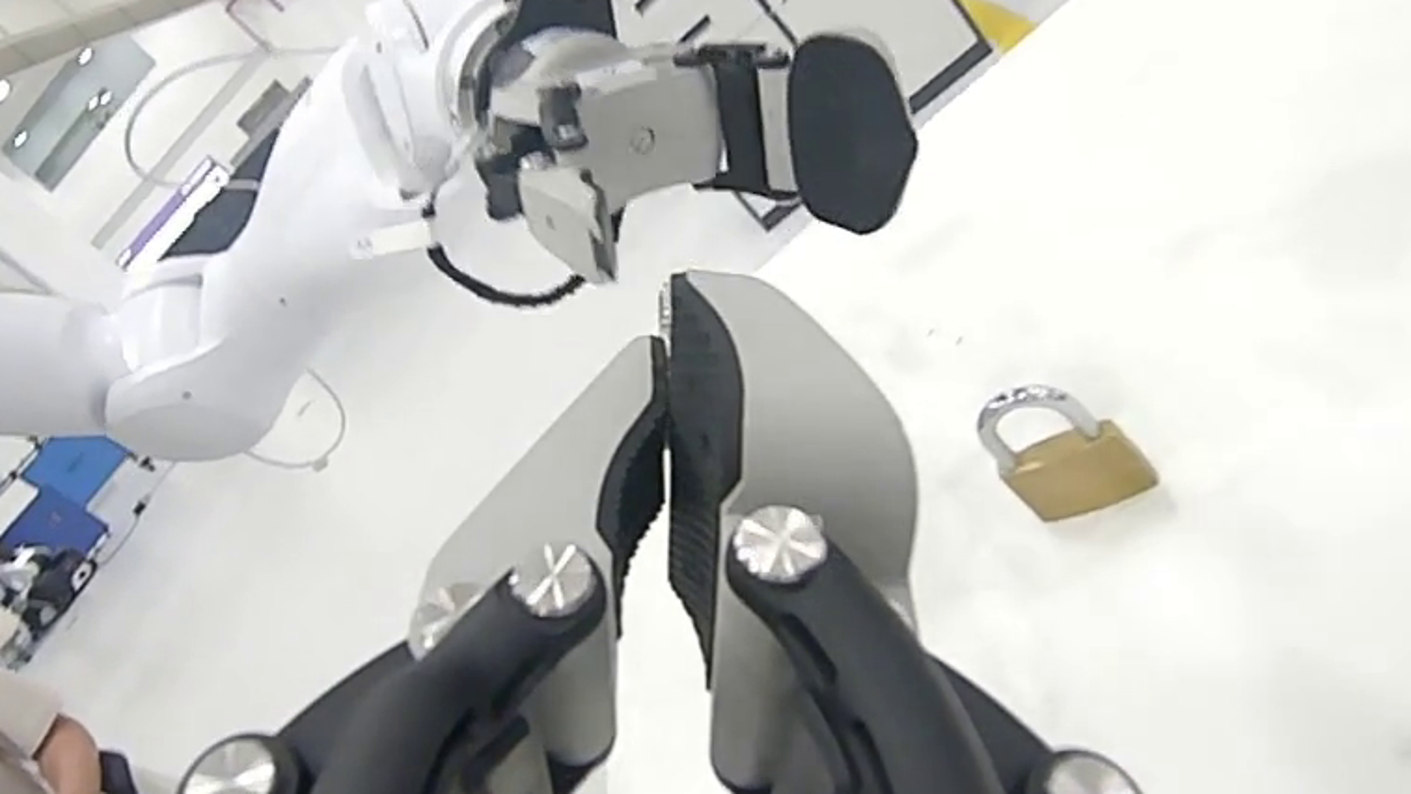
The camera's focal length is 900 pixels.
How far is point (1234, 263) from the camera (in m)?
0.34
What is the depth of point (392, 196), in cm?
41.8
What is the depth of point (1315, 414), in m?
0.28
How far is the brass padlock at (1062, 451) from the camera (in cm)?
32.8
